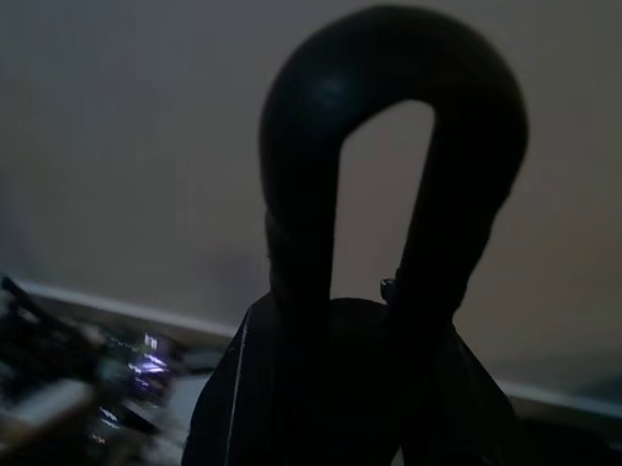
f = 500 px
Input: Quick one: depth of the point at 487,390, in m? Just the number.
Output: 0.074
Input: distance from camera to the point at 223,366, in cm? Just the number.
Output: 7.6
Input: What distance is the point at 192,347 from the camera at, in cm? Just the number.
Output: 66.9
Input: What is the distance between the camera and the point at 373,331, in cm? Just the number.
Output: 7.6
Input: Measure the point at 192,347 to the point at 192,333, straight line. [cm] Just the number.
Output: 3.3
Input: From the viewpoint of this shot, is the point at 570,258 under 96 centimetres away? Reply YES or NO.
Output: YES
